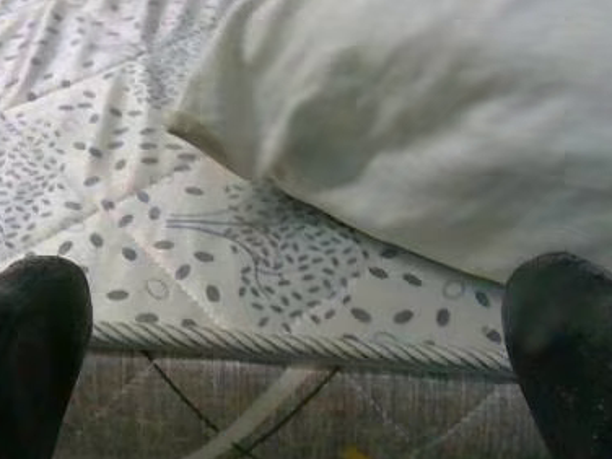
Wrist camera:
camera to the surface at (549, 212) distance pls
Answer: 23.4cm
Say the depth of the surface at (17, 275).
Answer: 8.5cm
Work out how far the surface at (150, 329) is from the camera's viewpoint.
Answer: 25.4cm
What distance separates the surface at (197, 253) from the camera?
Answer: 28.7cm
